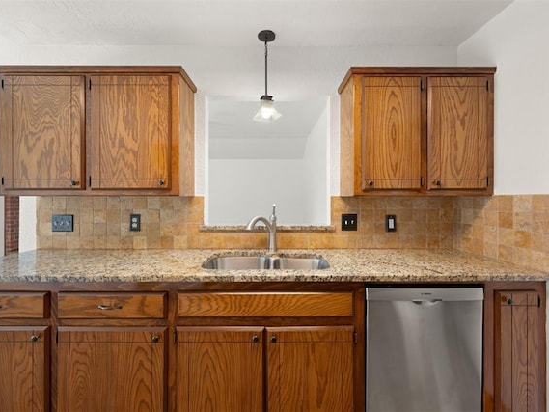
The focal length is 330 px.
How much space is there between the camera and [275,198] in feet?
17.7

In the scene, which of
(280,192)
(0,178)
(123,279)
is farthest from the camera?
(280,192)

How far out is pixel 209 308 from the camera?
1545mm

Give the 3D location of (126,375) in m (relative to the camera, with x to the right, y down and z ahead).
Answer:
(-0.69, 0.80, 1.54)

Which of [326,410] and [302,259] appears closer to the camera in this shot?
[326,410]

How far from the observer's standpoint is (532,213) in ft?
5.39

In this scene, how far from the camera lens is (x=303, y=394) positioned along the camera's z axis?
154 centimetres

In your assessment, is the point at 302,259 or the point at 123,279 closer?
the point at 123,279

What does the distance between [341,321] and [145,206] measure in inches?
59.1

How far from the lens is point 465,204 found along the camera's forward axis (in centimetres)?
218

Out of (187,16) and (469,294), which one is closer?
(469,294)

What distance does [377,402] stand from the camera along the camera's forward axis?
1.57 m

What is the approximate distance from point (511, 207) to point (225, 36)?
198cm

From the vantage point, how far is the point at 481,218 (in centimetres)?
202

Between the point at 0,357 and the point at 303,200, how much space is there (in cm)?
410

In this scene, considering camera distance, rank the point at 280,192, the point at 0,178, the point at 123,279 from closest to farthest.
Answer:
the point at 123,279, the point at 0,178, the point at 280,192

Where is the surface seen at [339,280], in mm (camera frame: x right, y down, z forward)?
(302, 348, 1546)

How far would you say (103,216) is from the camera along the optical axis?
227cm

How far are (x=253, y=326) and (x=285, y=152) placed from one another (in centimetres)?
371

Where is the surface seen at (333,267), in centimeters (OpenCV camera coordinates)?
(30, 32, 170)

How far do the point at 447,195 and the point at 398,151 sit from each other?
1.28ft

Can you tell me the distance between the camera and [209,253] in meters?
2.16

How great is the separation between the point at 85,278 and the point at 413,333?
156 centimetres
